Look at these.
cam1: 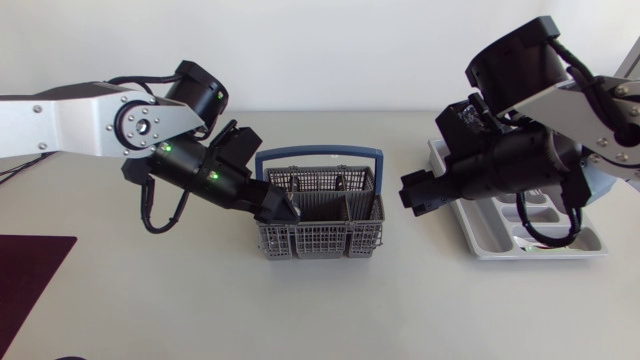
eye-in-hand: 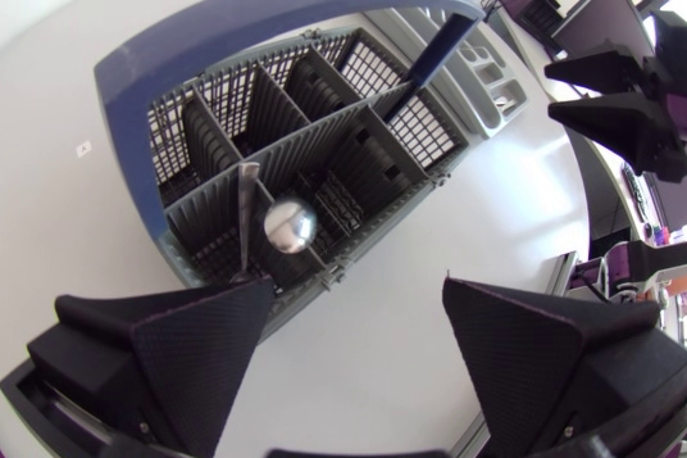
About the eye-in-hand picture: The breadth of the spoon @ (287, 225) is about 2.9 cm.
